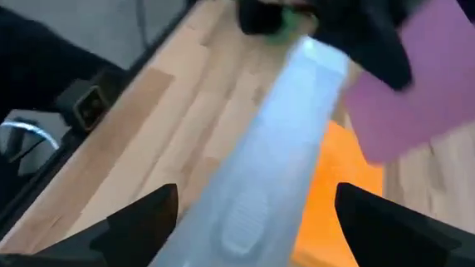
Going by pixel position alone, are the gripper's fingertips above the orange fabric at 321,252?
Yes.
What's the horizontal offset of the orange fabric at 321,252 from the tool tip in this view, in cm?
Right 8.3 cm.
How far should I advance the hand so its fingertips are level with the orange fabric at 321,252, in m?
0.136 m.
